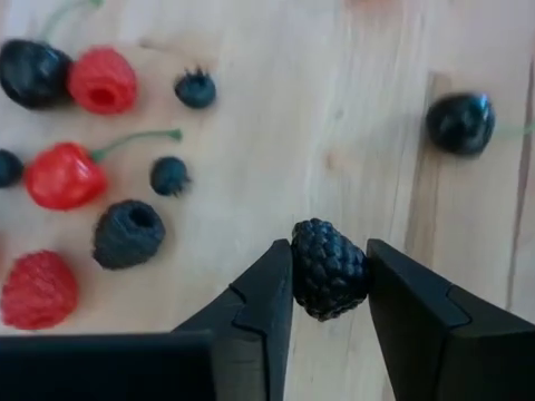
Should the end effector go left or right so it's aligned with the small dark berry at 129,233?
left
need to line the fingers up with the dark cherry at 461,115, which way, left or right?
right
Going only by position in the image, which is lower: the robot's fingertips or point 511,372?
point 511,372
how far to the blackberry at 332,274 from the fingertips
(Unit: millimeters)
roughly 13 millimeters
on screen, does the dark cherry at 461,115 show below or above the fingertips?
above
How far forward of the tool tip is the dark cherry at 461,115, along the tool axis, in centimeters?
roughly 4 centimeters
